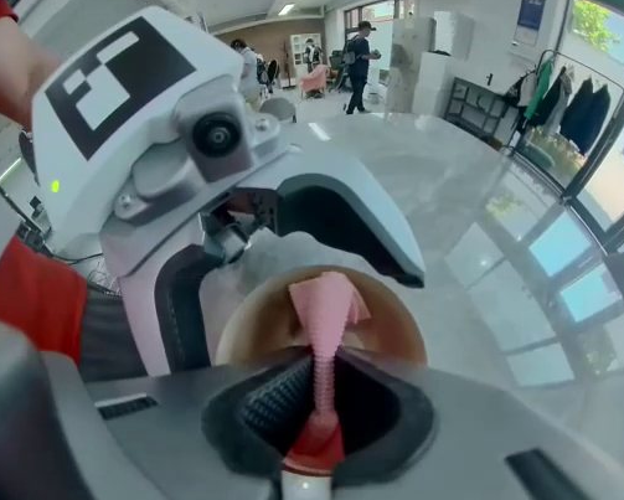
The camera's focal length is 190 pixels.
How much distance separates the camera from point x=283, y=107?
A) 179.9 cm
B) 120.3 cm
A
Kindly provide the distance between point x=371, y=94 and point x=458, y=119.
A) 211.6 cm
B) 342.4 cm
A
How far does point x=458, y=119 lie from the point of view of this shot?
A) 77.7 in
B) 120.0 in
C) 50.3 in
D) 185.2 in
A
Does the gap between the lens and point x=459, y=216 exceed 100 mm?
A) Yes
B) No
A
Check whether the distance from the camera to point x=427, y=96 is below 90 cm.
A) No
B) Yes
A
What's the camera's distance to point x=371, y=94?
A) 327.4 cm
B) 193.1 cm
A
